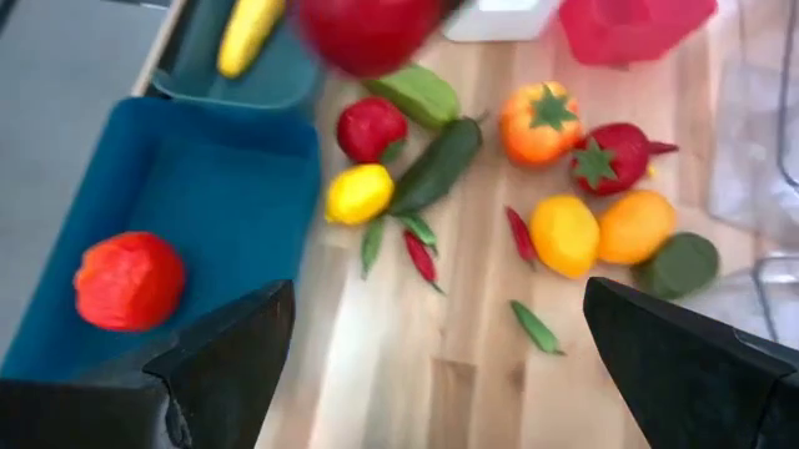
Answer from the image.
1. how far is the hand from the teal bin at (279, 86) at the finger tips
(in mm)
About 397 millimetres
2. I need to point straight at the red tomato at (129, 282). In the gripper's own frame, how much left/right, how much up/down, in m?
Left by 0.219 metres / down by 0.087 metres
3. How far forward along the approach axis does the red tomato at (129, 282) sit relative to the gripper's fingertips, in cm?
About 17.5 centimetres
